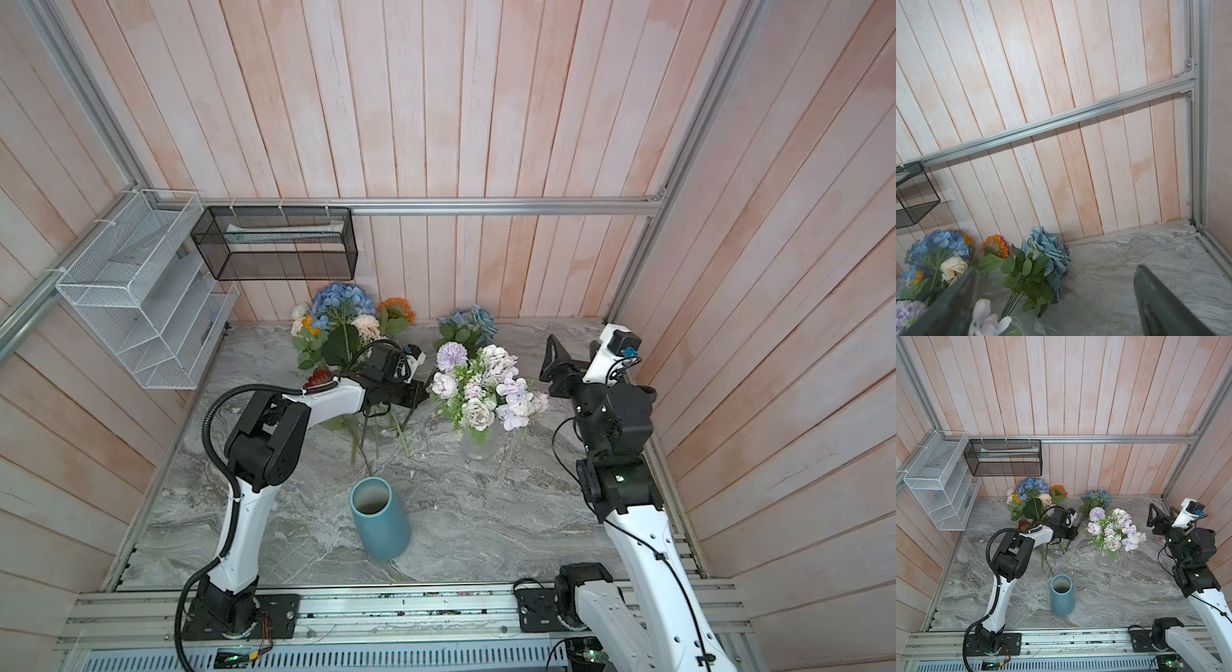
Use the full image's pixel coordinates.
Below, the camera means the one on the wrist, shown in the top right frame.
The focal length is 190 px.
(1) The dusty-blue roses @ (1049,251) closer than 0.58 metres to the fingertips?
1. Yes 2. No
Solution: 1
